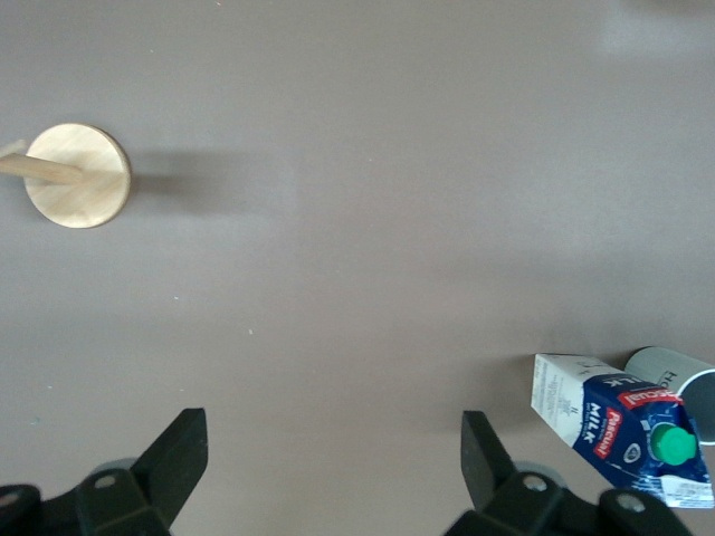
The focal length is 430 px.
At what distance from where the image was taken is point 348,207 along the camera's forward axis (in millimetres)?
527

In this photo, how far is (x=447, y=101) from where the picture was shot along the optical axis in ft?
1.685

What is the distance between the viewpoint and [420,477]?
56.1cm

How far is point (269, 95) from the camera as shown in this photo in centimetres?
51.5

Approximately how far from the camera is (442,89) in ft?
1.680

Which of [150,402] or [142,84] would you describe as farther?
[150,402]

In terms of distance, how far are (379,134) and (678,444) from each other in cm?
42.1

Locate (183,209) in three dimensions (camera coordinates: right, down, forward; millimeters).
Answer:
(-218, -78, 530)

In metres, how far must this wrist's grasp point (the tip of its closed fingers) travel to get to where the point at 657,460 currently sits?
0.324

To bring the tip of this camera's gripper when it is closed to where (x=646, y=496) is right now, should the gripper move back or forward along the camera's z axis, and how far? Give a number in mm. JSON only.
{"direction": "back", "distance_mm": 67}

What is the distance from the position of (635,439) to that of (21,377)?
69.7 centimetres

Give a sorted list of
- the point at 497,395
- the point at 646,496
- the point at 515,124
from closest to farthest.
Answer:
the point at 646,496
the point at 515,124
the point at 497,395

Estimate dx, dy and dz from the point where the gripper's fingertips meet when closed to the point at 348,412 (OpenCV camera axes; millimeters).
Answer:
(-6, 116, 388)

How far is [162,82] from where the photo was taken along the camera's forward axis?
515 mm

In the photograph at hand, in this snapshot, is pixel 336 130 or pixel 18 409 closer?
pixel 336 130

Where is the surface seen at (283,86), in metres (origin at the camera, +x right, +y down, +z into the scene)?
(-0.093, -0.222, 0.514)

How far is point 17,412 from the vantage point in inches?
22.03

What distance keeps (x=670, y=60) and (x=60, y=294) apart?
79.5cm

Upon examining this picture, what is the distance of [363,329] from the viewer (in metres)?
0.542

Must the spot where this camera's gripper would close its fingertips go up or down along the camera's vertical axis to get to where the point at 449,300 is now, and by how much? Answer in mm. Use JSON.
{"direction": "up", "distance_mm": 27}

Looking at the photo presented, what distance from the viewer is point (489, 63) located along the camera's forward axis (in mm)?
509

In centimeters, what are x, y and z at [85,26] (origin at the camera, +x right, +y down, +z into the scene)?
(-32.8, -29.3, 51.0)

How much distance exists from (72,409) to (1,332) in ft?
0.433

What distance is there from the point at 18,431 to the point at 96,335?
6.70 inches

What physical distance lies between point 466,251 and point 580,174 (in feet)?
0.541

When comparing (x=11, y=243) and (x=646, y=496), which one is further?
(x=11, y=243)

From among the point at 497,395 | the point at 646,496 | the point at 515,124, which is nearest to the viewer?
the point at 646,496
